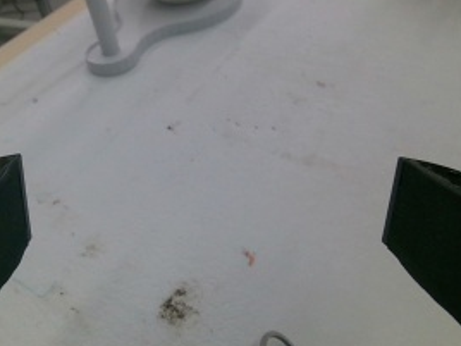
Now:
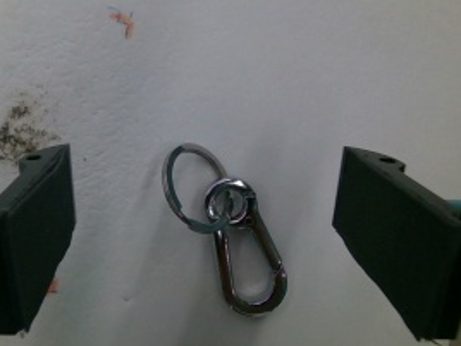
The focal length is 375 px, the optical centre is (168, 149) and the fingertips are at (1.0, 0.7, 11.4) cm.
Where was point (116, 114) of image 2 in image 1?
[236, 307]
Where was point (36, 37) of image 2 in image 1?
[199, 254]
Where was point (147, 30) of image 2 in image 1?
[262, 263]
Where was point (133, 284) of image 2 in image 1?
out of view
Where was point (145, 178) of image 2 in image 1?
out of view
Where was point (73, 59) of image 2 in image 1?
[216, 271]
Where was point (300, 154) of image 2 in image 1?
out of view
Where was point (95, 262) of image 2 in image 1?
out of view
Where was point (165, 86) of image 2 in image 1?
[269, 298]
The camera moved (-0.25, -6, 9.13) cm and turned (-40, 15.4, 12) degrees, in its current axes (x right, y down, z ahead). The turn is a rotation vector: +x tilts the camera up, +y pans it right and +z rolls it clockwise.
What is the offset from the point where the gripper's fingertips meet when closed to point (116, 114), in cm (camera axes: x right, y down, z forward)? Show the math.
In image 1: (236, 307)
Lens distortion: small
Without the rotation = (236, 307) rotated by (40, -15.4, -12) degrees = (132, 27)
Parallax in y = 27 − 114 = -87 px
Pixels from centre = 27 − 149 = -122 px
Depth = (focal length × move down − pixels from centre × move ahead) ÷ parallax = (375 × (-6) − (-122) × 9.13) ÷ (-87) = (-2250 − (-1113.86)) ÷ (-87) = -1136.14 ÷ (-87) = 13.1 cm
Right of the camera = (x − centre x) × depth ÷ focal length = (116 − 168) × 13.1 ÷ 375 = -1.8 cm
Down from the camera = (y − centre y) × depth ÷ focal length = (114 − 149) × 13.1 ÷ 375 = -1.2 cm
Offset = (right, down, depth) − fingertips = (-1.8, -1.2, 13.1) − (1.0, 0.7, 11.4) = (-2.8, -1.9, 1.7) cm
Would the fingertips close on that exact spot? no
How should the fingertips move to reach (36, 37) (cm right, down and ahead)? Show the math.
In image 1: (199, 254)
Lens distortion: small
Without the rotation = (199, 254) rotated by (40, -15.4, -12) degrees = (85, -19)
Parallax in y = -19 − 37 = -56 px
Pixels from centre = -19 − 149 = -168 px
Depth = (focal length × move down − pixels from centre × move ahead) ÷ parallax = (375 × (-6) − (-168) × 9.13) ÷ (-56) = (-2250 − (-1533.84)) ÷ (-56) = -716.16 ÷ (-56) = 12.8 cm
Right of the camera = (x − centre x) × depth ÷ focal length = (36 − 168) × 12.8 ÷ 375 = -4.5 cm
Down from the camera = (y − centre y) × depth ÷ focal length = (37 − 149) × 12.8 ÷ 375 = -3.8 cm
Offset = (right, down, depth) − fingertips = (-4.5, -3.8, 12.8) − (1.0, 0.7, 11.4) = (-5.5, -4.5, 1.4) cm
Would the fingertips close on that exact spot? no
